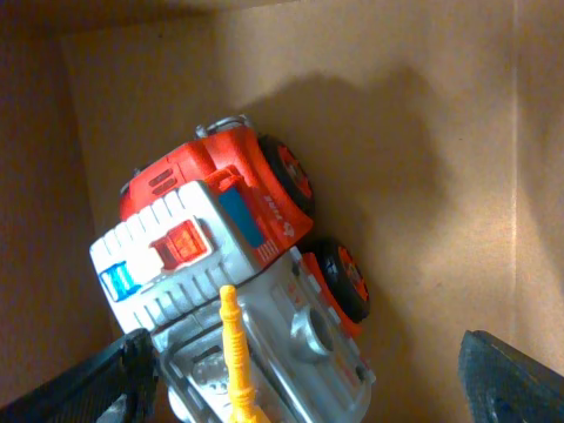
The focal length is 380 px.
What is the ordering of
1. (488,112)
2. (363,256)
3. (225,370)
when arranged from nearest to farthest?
(225,370)
(488,112)
(363,256)

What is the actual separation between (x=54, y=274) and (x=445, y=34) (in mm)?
180

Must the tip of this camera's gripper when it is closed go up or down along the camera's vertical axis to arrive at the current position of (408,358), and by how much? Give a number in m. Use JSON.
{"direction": "down", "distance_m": 0.029}

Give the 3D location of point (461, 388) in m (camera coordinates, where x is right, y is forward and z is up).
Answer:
(0.077, 0.157, -0.076)

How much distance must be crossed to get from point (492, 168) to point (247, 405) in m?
0.12

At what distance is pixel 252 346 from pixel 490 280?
10.5 centimetres

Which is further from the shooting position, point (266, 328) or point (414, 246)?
point (414, 246)

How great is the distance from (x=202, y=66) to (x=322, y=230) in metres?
0.08

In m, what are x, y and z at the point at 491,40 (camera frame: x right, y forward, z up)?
(0.077, 0.133, 0.063)

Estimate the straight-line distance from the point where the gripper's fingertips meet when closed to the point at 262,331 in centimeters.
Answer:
1.3

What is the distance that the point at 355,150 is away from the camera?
0.493ft

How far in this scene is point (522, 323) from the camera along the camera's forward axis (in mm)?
143

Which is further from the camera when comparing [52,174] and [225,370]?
[52,174]

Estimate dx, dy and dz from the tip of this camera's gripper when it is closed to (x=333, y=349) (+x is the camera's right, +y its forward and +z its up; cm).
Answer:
(0.7, 0.9, -0.3)

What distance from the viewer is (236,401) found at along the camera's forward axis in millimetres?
86

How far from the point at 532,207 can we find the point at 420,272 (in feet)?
0.16

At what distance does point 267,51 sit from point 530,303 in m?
0.14

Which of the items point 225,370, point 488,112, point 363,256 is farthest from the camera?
point 363,256

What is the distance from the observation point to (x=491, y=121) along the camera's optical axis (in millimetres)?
137

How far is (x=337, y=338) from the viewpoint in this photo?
10.9 cm

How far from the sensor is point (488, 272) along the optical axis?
146 mm

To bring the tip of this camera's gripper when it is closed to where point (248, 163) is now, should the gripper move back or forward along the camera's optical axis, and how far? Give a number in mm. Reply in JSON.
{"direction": "forward", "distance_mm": 22}

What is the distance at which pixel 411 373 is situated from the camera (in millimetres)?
160

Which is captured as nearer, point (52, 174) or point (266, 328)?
point (266, 328)

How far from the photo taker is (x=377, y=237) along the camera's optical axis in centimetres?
15.4

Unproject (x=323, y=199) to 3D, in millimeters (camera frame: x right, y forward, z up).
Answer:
(17, 157, 5)

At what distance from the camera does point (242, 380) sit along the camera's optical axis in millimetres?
86
